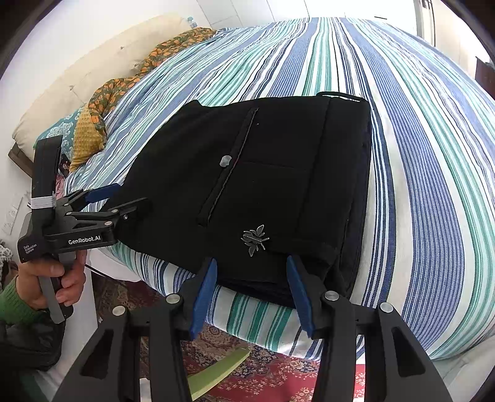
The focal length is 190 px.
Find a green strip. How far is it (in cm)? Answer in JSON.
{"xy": [217, 371], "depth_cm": 30.0}
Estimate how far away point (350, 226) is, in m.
0.114
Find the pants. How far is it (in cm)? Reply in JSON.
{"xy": [263, 161], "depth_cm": 14.3}
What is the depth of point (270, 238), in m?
0.117
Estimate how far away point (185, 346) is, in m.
0.537
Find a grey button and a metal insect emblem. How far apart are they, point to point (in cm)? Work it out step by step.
Grey button: pixel (225, 161), depth ≈ 15.3 cm
Metal insect emblem: pixel (255, 240), depth ≈ 12.0 cm
Gap across the image ≈ 6.5 cm
Depth gap = 15.3 − 12.0 = 3.3 cm
Total distance = √(gap across the image² + depth gap²) = √(6.5² + 3.3²) = 7.3 cm
